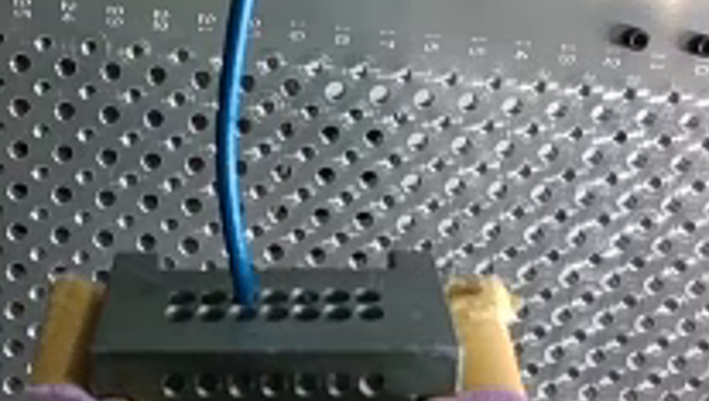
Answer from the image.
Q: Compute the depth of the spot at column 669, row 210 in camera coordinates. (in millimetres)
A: 499 millimetres.
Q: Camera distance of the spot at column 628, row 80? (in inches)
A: 18.7 inches.
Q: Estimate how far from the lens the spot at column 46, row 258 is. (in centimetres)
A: 47.8 centimetres.
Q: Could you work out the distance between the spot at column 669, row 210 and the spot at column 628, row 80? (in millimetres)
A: 68 millimetres.
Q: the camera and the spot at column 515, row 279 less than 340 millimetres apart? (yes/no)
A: No.
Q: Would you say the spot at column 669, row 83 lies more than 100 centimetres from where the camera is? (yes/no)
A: No.
